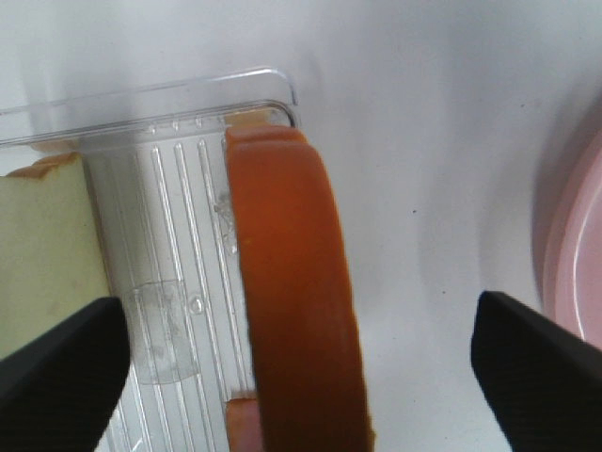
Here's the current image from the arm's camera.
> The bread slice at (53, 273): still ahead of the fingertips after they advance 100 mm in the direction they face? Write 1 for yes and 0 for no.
0
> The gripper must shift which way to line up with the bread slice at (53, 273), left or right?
left
